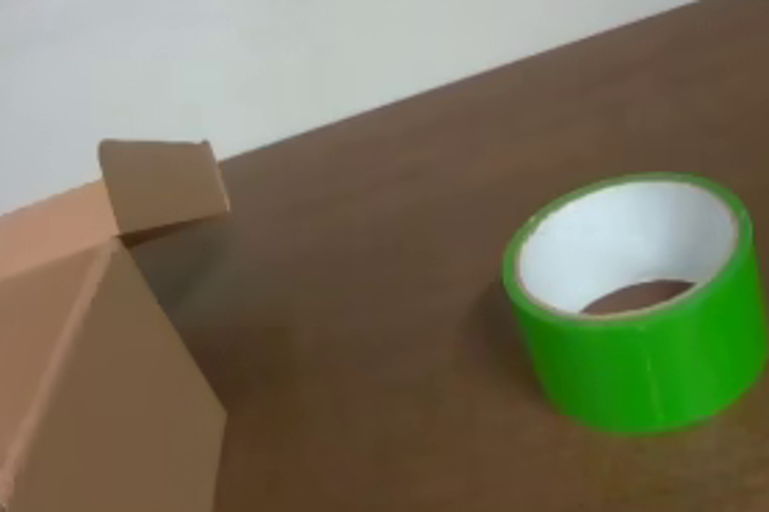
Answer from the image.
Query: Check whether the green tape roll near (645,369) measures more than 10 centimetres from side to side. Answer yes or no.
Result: no
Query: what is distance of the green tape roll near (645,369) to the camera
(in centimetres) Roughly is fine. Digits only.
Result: 30
